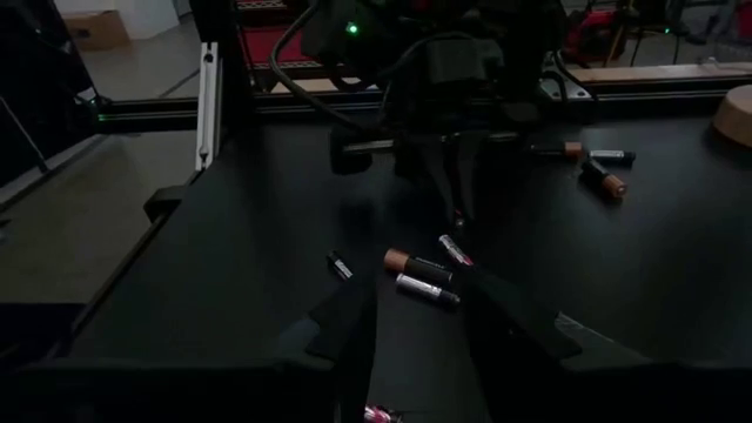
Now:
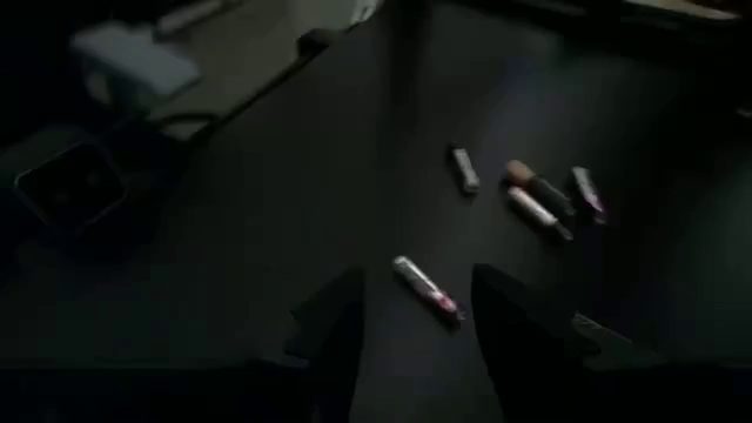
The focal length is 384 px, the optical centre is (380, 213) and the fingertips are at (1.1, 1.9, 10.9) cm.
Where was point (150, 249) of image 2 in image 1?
out of view
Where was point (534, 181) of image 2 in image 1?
[409, 262]
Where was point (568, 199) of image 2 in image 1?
[442, 267]
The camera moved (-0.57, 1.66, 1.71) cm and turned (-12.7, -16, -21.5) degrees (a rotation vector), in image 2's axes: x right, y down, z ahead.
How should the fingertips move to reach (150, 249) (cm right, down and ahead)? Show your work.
Same point in image 1: out of view, so can't triangulate
Depth by eye ≈ 21.4 cm
Right of the camera = (x − centre x) × depth ÷ focal length = (150 − 380) × 21.4 ÷ 384 = -12.8 cm
Down from the camera = (y − centre y) × depth ÷ focal length = (249 − 213) × 21.4 ÷ 384 = 2.0 cm
Offset = (right, down, depth) − fingertips = (-12.8, 2.0, 21.4) − (1.1, 1.9, 10.9) = (-13.9, 0.1, 10.5) cm
Between the fingers? no
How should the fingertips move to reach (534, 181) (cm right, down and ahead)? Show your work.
Same point in image 1: (409, 262)
Lens distortion: small
Corrected for the turn = (409, 262) rotated by (12.7, 16, 21.5) degrees = (514, 207)
Parallax in y = 207 − 181 = 26 px
Pixels from centre = 207 − 213 = -6 px
Depth = (focal length × move down − pixels from centre × move ahead) ÷ parallax = (384 × 1.66 − (-6) × 1.71) ÷ 26 = (637.44 − (-10.26)) ÷ 26 = 647.7 ÷ 26 = 24.9 cm
Right of the camera = (x − centre x) × depth ÷ focal length = (534 − 380) × 24.9 ÷ 384 = 10.0 cm
Down from the camera = (y − centre y) × depth ÷ focal length = (181 − 213) × 24.9 ÷ 384 = -2.1 cm
Offset = (right, down, depth) − fingertips = (10.0, -2.1, 24.9) − (1.1, 1.9, 10.9) = (8.9, -4.0, 14.0) cm
Between the fingers? no
